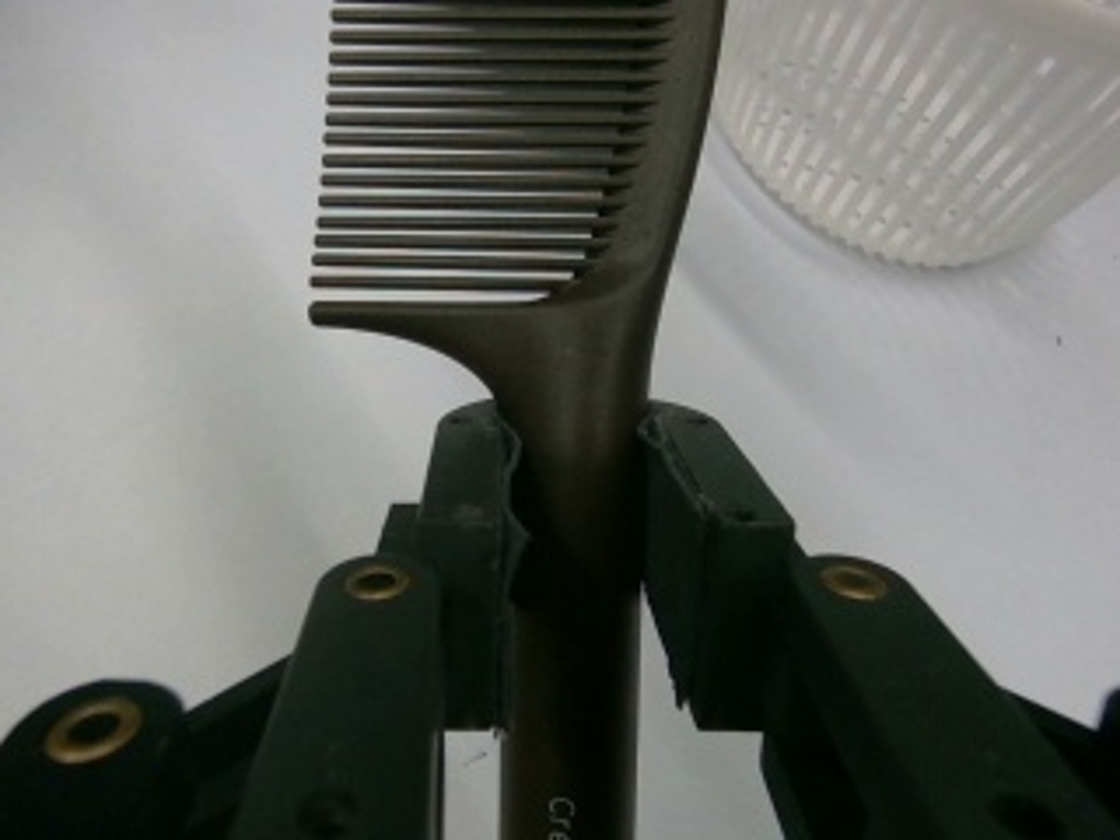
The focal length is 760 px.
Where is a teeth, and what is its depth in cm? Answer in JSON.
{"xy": [491, 96], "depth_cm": 9.2}
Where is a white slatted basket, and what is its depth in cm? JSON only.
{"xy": [929, 120], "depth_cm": 19.1}
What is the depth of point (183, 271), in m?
0.232
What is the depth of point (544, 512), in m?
0.092
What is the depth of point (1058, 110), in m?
0.177
